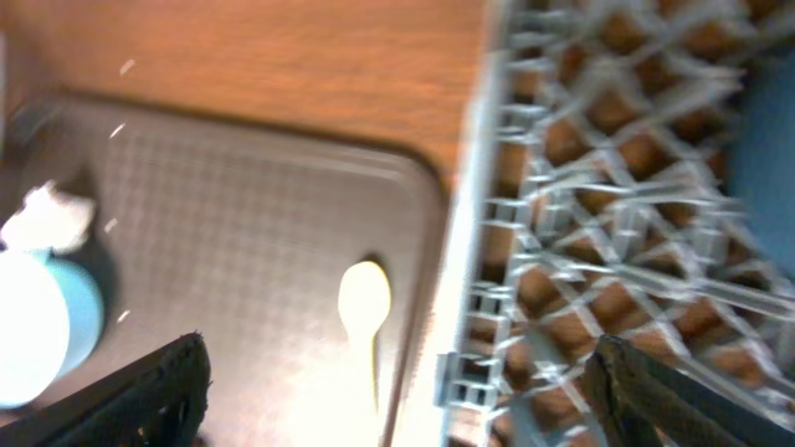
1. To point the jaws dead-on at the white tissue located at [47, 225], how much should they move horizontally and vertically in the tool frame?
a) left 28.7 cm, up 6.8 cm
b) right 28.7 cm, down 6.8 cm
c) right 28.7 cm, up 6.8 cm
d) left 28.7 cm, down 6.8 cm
d) left 28.7 cm, down 6.8 cm
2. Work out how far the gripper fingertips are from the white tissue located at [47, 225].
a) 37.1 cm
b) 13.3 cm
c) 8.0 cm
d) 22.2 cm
a) 37.1 cm
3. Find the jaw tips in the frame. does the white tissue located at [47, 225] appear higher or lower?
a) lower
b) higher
b) higher
